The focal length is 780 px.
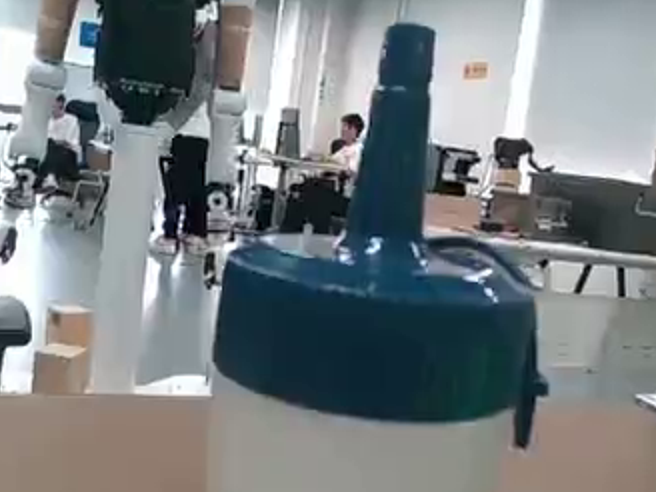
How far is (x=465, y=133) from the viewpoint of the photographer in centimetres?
626.9

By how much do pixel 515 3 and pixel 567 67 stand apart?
0.77 m

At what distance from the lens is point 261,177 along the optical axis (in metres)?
6.51

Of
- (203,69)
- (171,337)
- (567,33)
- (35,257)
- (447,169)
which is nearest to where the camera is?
(203,69)

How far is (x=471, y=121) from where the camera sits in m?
6.20

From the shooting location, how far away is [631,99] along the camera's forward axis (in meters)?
4.86

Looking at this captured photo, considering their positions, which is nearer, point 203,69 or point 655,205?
point 203,69

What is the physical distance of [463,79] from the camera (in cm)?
631.1

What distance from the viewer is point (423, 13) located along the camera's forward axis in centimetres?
664.6

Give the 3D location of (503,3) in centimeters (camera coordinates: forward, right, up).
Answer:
(597.5, 135.1, 187.2)

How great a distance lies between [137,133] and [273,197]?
14.816 feet

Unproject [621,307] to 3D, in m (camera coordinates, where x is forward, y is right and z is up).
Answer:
(2.551, 0.982, -0.205)

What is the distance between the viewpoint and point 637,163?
477.6cm

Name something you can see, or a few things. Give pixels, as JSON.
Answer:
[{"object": "bottle", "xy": [361, 487]}]

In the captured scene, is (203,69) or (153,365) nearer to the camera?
(203,69)

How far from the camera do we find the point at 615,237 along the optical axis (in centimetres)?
250.2

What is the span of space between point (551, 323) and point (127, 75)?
146.7 cm

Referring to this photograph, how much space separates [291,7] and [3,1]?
2.53 m
